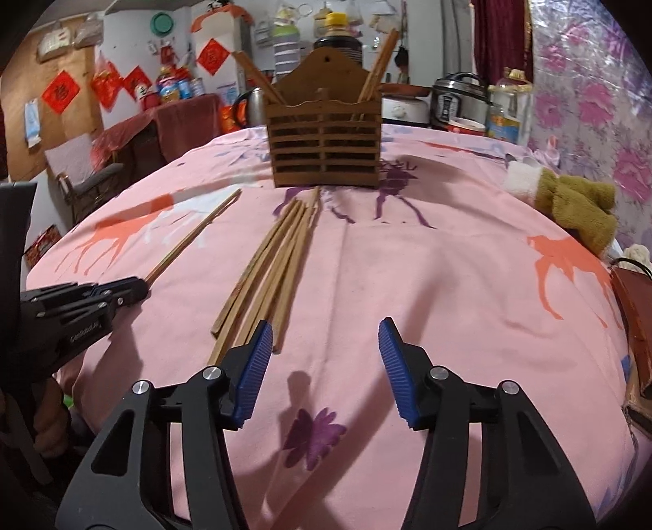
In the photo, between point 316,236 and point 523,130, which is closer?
point 316,236

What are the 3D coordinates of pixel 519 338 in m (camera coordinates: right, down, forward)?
(0.132, 0.053, 0.127)

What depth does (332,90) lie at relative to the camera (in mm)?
283

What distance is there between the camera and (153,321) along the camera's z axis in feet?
0.506

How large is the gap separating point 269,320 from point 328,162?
0.219 m

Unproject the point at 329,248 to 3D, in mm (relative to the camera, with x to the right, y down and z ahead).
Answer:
(3, -11, 214)

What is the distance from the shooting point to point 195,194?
0.331 metres

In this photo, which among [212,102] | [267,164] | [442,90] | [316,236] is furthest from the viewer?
[212,102]

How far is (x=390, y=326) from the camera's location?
107 mm

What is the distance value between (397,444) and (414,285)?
4.18 inches

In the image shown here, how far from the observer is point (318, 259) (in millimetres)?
203

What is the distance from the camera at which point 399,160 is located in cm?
39.7

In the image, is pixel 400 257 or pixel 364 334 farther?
pixel 400 257

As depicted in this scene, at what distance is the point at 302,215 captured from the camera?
26.0cm

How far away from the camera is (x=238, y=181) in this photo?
0.349 meters

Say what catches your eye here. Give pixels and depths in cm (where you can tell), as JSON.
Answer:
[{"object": "chopstick", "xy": [191, 239], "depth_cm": 24.1}, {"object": "brown leather case", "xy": [635, 318]}, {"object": "brown plush toy", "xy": [578, 208]}]

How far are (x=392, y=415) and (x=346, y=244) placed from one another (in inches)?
5.72

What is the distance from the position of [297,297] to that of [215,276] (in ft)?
0.251
